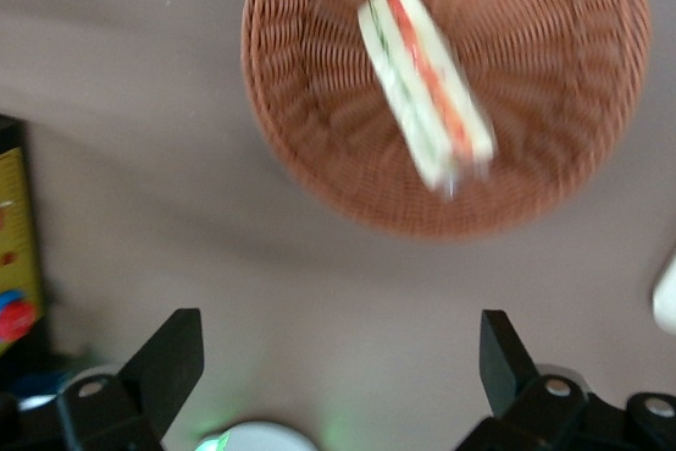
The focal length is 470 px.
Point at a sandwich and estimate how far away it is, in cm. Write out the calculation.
Pixel: (424, 86)
Edges: (389, 105), (456, 68)
Size in the image = sqrt((456 - 389)^2 + (105 - 68)^2) = 77 px
Actual size ≈ 5.1 cm
Depth = focal length * actual size / size in the image = 470 * 5.1 / 77 = 31.1 cm
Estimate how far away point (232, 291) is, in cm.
53.3
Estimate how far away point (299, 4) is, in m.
0.371
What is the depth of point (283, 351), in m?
0.565
